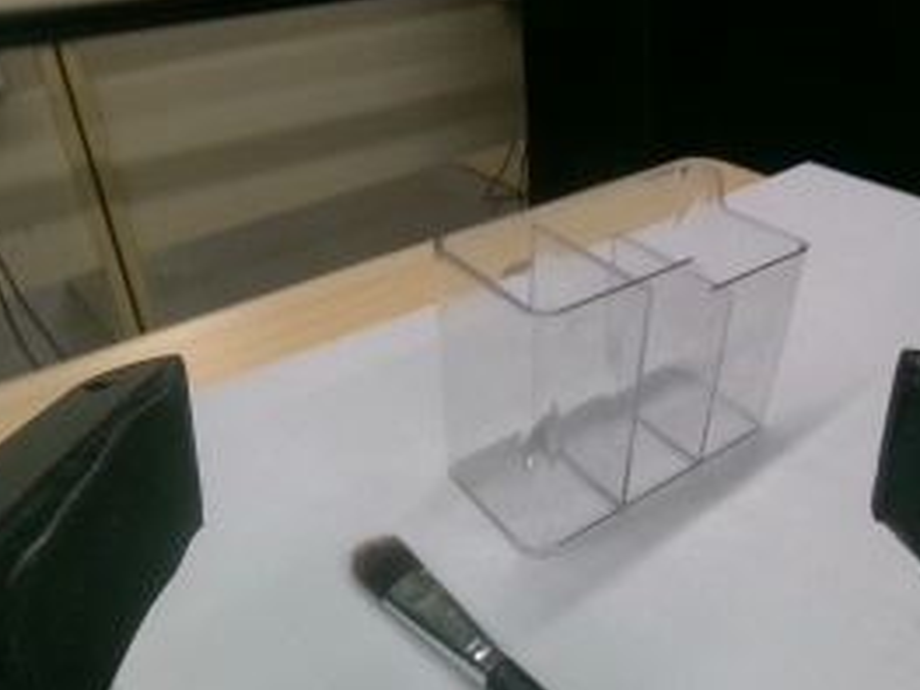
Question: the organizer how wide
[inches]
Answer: Close to 5.3 inches.

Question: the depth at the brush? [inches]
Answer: Estimated at 9.1 inches.

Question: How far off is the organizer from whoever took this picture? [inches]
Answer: 9.4 inches.

